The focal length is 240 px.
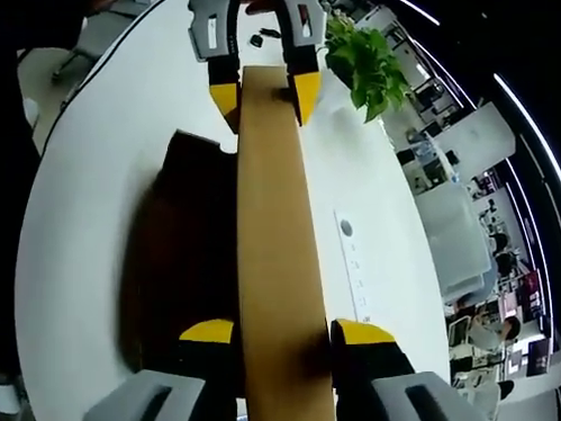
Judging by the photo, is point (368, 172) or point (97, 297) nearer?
point (97, 297)

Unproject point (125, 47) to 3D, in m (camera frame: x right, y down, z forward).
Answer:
(-0.356, -0.380, 0.364)

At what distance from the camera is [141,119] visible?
33.2 cm

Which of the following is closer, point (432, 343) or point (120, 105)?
point (120, 105)

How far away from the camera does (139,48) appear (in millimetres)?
388

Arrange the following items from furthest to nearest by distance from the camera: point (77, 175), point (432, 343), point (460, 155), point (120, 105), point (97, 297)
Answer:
point (460, 155)
point (432, 343)
point (120, 105)
point (77, 175)
point (97, 297)

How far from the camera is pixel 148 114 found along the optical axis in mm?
345

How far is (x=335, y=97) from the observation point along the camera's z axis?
0.68 meters

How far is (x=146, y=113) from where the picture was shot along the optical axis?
34.3 centimetres

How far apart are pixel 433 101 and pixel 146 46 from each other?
19.222 ft

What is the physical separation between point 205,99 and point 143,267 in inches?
13.92

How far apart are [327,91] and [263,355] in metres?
0.74

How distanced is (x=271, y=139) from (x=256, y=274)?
0.297 ft

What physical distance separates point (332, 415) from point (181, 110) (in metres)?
0.47

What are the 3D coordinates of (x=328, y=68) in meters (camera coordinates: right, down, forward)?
(0.147, -0.429, 0.615)

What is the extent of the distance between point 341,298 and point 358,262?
109 mm

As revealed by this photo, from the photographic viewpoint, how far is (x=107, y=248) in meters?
0.23

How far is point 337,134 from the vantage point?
2.347 feet

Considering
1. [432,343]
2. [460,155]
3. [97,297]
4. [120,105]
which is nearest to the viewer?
[97,297]

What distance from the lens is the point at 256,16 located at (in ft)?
2.92

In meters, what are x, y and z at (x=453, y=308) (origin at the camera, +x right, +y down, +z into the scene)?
(1.318, 0.737, 1.335)

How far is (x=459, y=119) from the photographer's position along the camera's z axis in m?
3.87

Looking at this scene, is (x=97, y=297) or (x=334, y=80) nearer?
(x=97, y=297)
